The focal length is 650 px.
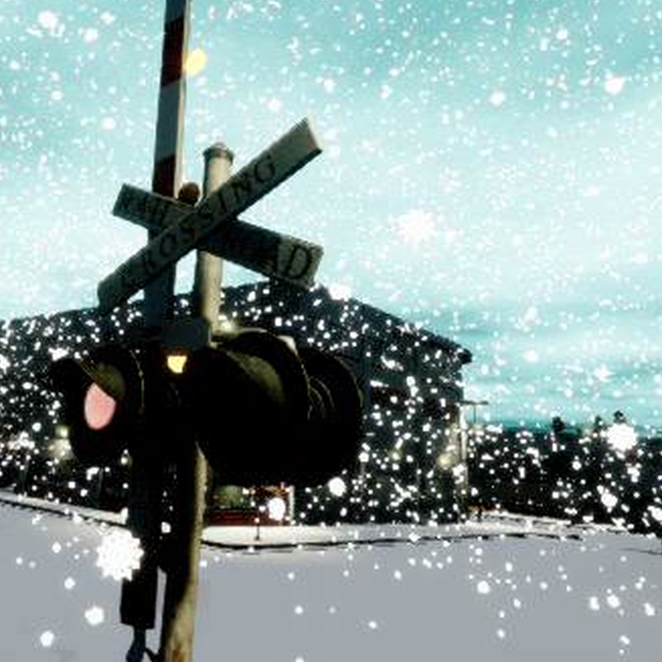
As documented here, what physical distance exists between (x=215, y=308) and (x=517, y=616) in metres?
19.9

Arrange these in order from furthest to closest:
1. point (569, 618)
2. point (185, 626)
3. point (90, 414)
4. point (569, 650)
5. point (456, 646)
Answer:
point (569, 618) > point (569, 650) > point (456, 646) > point (90, 414) > point (185, 626)

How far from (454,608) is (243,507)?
1761 cm

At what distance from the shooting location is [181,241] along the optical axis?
13.2 ft

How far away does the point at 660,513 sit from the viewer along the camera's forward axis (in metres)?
11.6

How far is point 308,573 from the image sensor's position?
24.6 m

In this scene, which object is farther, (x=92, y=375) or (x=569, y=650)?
(x=569, y=650)

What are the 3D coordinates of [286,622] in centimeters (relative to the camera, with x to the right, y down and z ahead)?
(-131, 672, 1669)

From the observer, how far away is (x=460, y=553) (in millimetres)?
37354

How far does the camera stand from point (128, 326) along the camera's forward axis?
5145 cm

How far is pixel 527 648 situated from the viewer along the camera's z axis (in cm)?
1730

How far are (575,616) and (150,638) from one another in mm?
13948

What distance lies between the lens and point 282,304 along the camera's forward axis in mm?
42447

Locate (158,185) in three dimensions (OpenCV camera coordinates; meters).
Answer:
(-1.28, -1.07, 4.49)

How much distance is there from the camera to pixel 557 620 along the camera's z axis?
21.5 metres

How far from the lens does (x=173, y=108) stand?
4577mm

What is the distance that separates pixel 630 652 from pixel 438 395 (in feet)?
132

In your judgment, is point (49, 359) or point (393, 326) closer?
point (393, 326)

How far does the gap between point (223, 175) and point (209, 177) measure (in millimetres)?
96

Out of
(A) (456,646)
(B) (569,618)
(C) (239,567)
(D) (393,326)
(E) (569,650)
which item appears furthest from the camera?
(D) (393,326)

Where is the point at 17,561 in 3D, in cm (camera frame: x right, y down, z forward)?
(-923, 661, 1863)

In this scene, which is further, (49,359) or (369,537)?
(49,359)

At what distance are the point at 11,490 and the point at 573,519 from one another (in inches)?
2320
